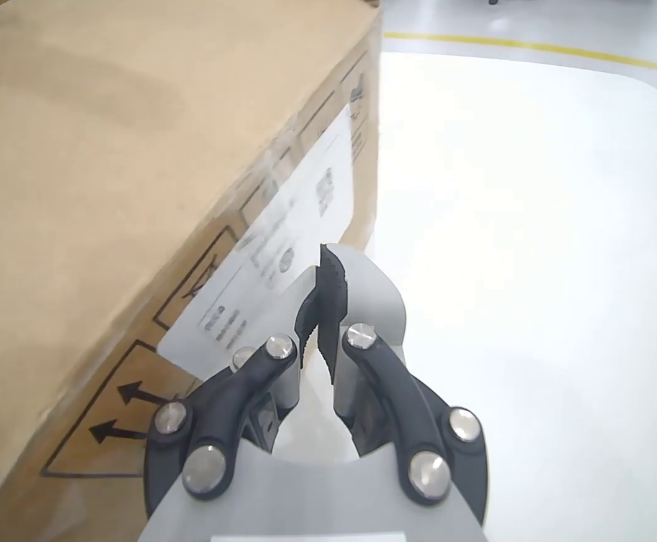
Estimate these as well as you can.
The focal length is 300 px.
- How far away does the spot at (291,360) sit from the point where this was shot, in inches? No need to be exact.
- Roughly 3 in from the viewpoint.
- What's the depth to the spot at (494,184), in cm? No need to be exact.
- Roughly 28 cm from the viewpoint.
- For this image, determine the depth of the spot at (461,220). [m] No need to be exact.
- About 0.27 m from the camera.
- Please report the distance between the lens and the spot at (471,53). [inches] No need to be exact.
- Depth: 62 in.
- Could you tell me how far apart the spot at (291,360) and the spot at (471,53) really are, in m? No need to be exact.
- I'd say 2.10 m.
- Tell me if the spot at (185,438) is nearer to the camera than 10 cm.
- yes
